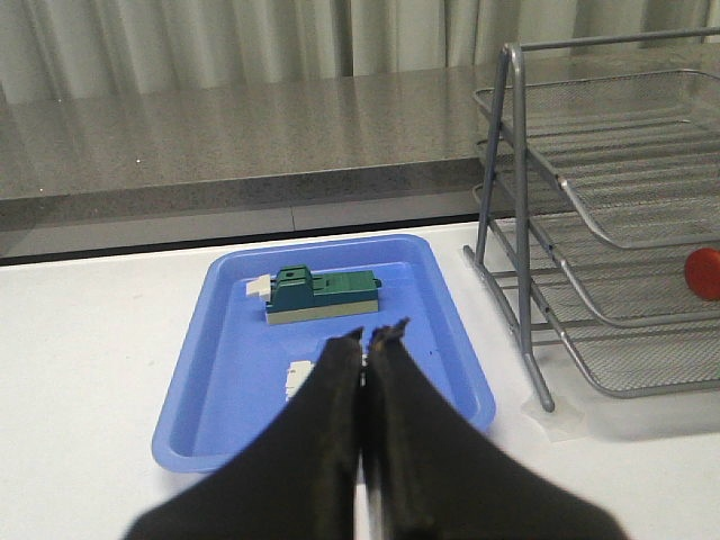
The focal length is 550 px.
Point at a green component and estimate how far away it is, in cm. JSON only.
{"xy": [339, 293], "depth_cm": 57.6}
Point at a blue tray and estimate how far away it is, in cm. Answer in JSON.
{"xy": [226, 393], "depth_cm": 49.8}
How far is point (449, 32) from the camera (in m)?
1.229
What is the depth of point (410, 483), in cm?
6.6
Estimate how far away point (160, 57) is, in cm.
123.5
